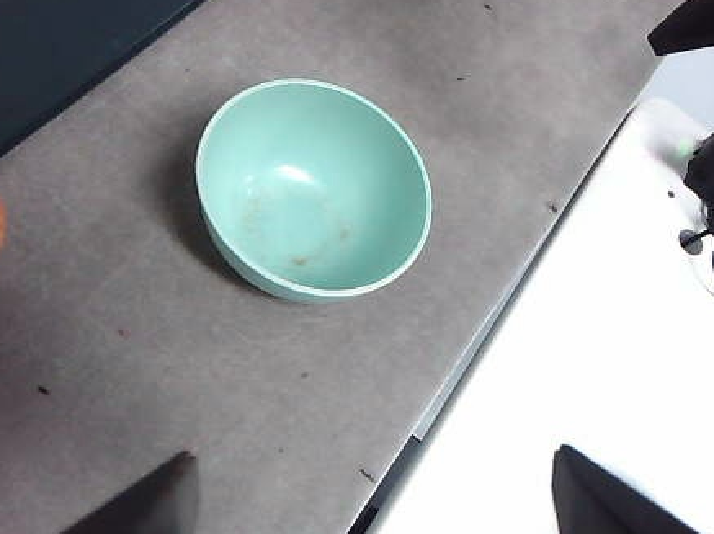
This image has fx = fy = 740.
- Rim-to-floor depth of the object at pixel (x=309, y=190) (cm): 5
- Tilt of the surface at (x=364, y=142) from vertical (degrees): 25
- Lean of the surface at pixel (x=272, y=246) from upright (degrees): 84
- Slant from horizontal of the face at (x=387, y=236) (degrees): 59
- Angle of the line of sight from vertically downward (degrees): 30
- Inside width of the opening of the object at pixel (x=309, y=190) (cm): 11
